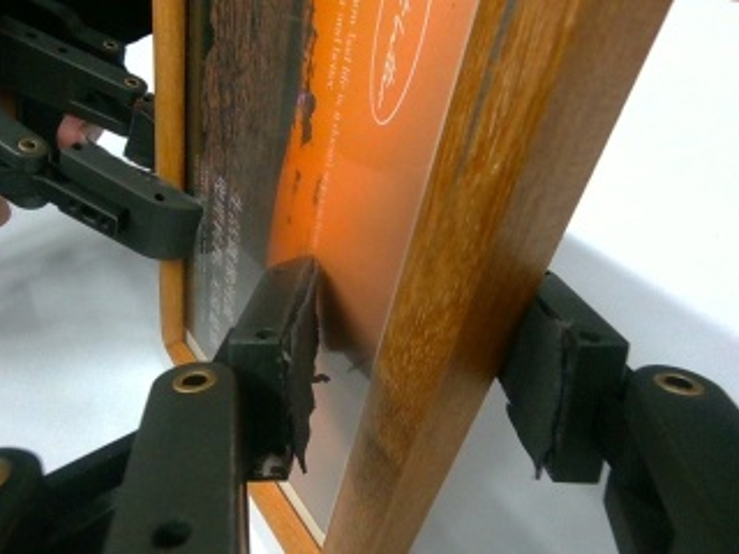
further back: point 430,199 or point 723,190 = point 723,190
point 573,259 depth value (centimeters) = 20
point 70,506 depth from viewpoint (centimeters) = 6
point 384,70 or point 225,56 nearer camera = point 384,70
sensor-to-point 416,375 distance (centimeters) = 8
